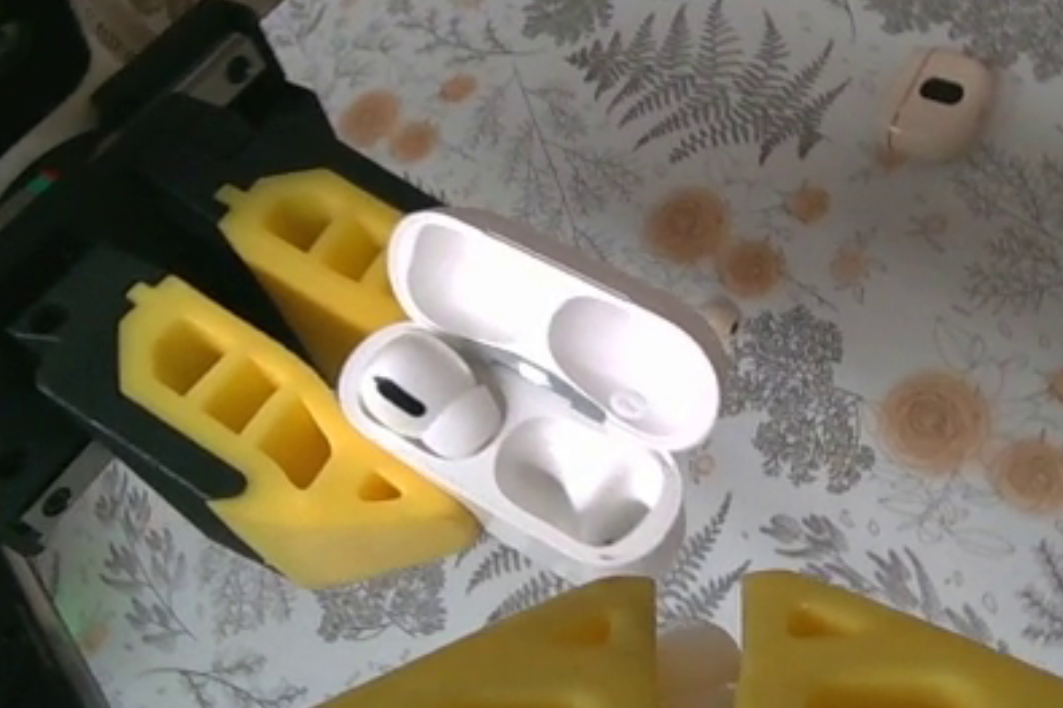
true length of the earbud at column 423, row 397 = 2 cm
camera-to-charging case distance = 16 cm
